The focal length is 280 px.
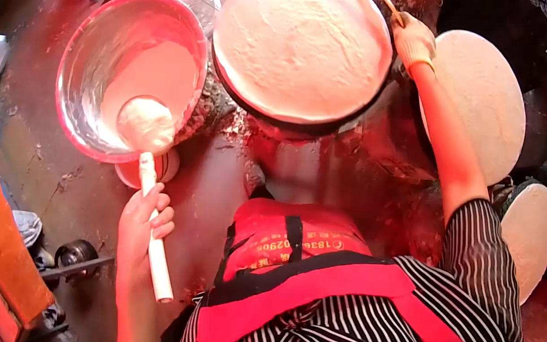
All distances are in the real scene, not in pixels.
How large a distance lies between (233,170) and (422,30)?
3.667 ft

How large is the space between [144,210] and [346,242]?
0.34 meters

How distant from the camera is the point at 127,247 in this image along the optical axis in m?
0.30

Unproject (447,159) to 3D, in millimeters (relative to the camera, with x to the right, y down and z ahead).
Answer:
(254, -11, 345)

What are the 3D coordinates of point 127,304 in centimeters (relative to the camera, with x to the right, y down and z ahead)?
(-18.1, 17.5, 28.6)

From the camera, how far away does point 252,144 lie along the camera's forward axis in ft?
4.39

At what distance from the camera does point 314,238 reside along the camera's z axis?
477 millimetres

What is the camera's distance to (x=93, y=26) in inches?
25.97

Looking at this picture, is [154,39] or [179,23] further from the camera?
[154,39]

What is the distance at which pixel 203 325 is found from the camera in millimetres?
247

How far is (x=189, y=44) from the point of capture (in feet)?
2.44

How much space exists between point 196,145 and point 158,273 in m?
1.14

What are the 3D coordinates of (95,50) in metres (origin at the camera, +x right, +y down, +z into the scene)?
(-0.649, -0.433, 0.783)

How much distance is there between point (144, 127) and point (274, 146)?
0.97 meters

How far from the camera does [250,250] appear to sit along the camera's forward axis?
0.48 metres

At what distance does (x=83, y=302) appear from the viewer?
147.4cm

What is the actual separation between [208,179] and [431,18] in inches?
52.02

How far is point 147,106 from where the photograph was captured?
41.3cm

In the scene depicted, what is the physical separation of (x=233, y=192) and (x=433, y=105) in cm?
114.0
